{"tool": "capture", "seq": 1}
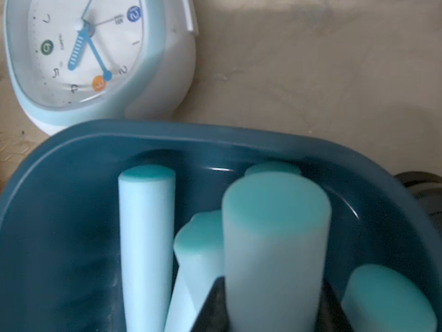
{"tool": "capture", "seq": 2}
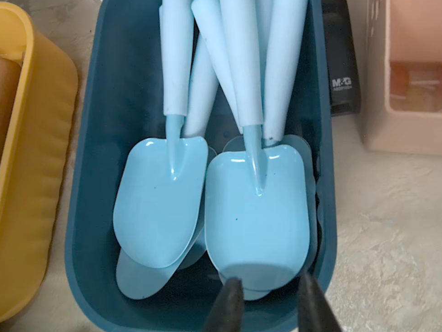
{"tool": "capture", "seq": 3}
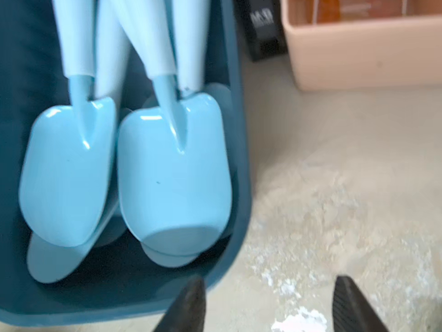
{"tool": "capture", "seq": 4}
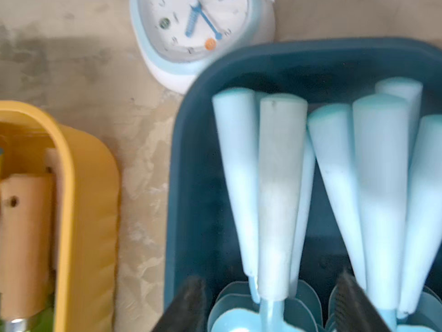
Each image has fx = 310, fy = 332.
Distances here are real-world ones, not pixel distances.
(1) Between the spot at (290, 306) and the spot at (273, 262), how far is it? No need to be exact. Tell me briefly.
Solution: roughly 33 mm
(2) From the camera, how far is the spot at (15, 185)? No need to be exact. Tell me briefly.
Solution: Somewhere near 211 mm.
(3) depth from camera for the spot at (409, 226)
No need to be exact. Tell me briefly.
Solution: 153 mm, roughly.
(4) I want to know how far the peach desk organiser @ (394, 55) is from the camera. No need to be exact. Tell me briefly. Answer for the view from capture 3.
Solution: About 133 mm.
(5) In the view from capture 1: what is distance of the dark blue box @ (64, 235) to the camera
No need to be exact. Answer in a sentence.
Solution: It's roughly 158 mm from the lens.
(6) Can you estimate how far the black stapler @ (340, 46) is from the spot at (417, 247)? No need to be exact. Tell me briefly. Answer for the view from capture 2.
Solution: Estimated: 145 mm.
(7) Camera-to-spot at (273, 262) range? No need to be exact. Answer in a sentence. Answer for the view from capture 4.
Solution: I'd say 169 mm.
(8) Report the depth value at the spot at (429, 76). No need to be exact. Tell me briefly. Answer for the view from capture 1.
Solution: Depth: 137 mm.
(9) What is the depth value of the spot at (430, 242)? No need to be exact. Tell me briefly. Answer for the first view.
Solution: About 84 mm.
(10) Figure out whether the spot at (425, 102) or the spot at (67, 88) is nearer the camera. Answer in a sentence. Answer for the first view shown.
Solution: The nearer one is the spot at (425, 102).
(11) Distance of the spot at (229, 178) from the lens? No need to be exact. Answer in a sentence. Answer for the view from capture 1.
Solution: The camera is 166 mm from the spot at (229, 178).
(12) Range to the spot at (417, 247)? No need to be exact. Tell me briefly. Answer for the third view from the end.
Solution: 205 mm.
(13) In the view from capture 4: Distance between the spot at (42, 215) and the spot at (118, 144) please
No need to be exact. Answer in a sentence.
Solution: I'd say 67 mm.
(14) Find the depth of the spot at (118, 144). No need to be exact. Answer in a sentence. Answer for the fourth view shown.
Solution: I'd estimate 257 mm.
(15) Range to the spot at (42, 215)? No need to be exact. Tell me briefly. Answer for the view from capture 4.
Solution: About 218 mm.
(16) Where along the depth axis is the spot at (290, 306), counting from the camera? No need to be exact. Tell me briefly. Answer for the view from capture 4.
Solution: Depth: 184 mm.
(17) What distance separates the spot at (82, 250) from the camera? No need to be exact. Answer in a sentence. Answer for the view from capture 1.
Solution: I'd estimate 170 mm.
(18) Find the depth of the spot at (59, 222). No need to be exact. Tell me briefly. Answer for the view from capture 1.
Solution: Estimated at 153 mm.
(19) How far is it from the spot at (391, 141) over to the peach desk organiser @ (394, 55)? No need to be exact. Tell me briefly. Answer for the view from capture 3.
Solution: Roughly 70 mm.
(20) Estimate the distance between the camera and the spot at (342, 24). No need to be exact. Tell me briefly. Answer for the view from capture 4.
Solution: 209 mm or so.
